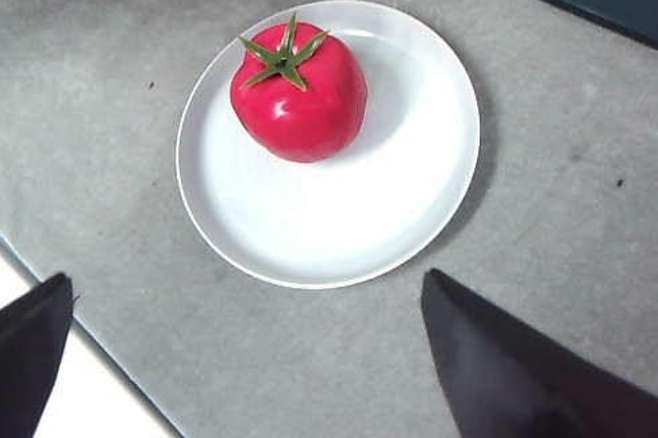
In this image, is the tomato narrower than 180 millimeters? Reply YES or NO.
YES.
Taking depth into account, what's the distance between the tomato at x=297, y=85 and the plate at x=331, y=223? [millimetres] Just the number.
90
